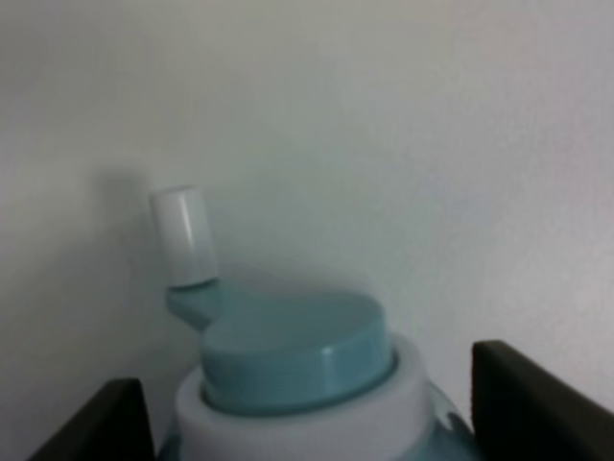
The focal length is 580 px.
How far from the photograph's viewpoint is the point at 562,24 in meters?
0.145

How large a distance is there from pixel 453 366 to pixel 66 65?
0.117 metres

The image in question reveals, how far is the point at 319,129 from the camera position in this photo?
0.141m

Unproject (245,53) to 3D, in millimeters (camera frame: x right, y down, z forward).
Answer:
(-15, -41, 140)

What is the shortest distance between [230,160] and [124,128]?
26 mm

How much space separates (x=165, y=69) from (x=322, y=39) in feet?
0.125

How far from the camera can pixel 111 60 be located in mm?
138

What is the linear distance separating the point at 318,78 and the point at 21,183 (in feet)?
0.241

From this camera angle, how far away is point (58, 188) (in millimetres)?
137

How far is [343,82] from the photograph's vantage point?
142 mm

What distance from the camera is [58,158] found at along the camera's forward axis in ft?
0.447

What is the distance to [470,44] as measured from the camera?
0.144m

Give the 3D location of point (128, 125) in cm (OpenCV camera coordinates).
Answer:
(-4.2, -2.4, 13.8)

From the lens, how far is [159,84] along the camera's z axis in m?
0.138
